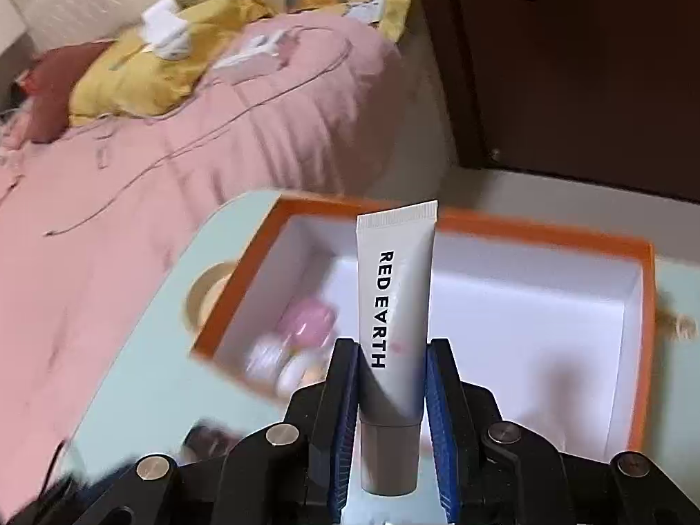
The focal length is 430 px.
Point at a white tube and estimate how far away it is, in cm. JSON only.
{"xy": [395, 239], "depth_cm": 12.5}
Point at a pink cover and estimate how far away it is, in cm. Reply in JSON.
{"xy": [103, 208], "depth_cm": 65.4}
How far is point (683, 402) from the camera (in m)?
0.200
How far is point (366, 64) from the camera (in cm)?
65.2
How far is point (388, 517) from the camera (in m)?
0.207
